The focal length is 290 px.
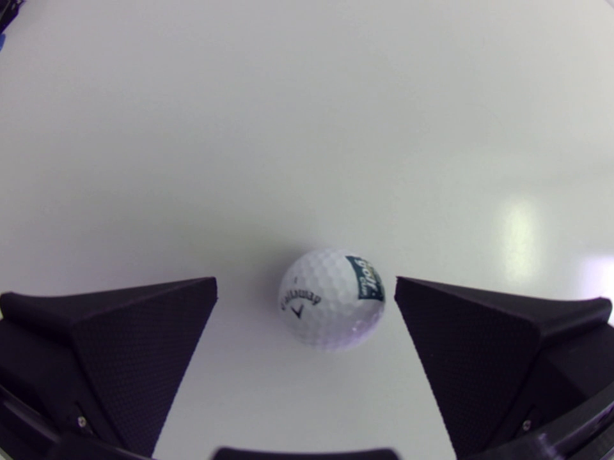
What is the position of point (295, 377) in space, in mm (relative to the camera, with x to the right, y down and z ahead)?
(-6, 78, 140)

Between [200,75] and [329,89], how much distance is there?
72 millimetres

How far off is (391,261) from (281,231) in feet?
0.187

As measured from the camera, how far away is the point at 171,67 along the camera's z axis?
137 millimetres

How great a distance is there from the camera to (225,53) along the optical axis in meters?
0.138

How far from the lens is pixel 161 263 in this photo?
0.449ft

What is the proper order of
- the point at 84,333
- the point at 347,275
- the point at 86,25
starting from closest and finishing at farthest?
the point at 84,333, the point at 347,275, the point at 86,25

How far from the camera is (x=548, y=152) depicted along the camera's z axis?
148 millimetres

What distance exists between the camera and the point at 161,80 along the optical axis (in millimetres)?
137

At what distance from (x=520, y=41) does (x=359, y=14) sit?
0.142 m

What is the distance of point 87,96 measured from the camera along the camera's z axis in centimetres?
13.4

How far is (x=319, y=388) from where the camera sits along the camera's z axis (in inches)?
5.51

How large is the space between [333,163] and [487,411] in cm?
12.3

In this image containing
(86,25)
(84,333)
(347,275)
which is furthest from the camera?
(86,25)

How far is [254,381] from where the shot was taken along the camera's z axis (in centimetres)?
13.9

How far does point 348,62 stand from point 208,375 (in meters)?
0.189

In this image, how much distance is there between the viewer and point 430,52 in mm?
144

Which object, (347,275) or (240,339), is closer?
(347,275)

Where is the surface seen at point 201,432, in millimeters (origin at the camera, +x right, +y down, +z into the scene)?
(-63, 125, 137)

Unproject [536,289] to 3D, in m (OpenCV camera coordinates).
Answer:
(0.152, 0.043, 0.146)

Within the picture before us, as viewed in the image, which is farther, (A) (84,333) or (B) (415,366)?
(B) (415,366)

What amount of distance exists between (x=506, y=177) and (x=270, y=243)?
145 mm
